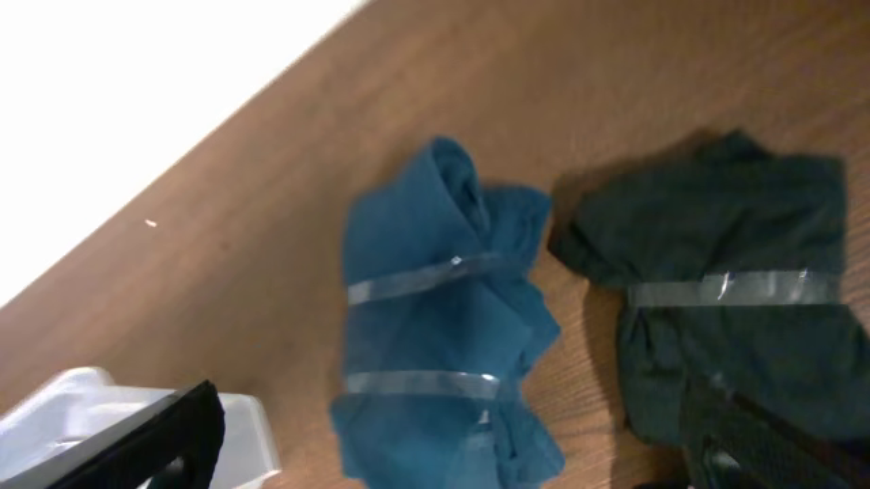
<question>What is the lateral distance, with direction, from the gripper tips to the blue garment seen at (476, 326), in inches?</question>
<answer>1.0 inches to the right.</answer>
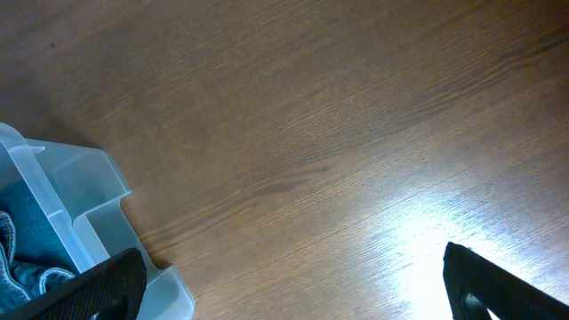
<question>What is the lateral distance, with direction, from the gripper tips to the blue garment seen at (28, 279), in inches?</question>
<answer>11.9 inches to the left.</answer>
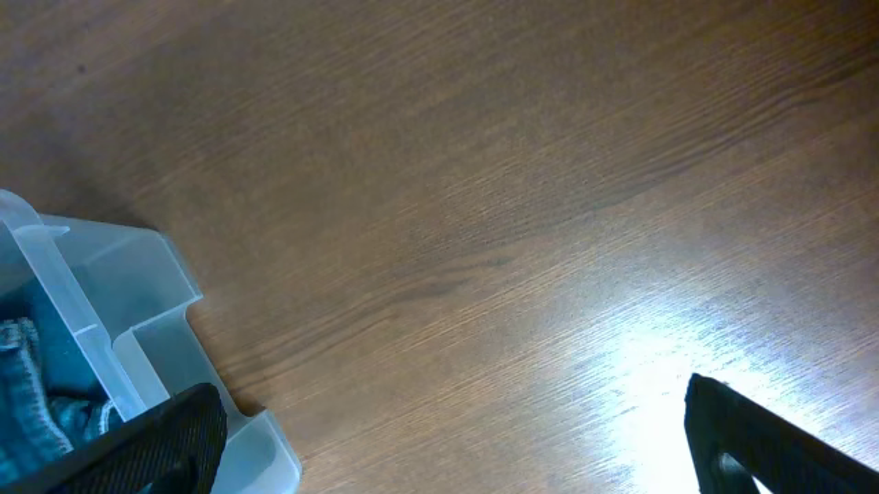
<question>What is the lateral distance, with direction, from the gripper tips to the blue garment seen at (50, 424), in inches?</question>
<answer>12.0 inches to the left.</answer>
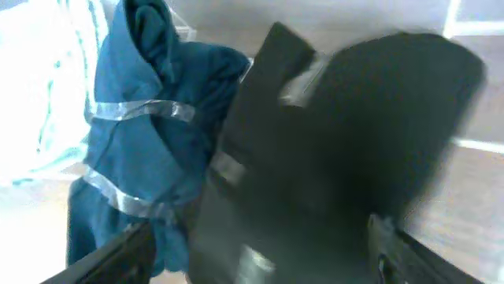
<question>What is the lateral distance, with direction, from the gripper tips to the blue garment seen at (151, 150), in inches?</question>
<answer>2.7 inches to the left.</answer>
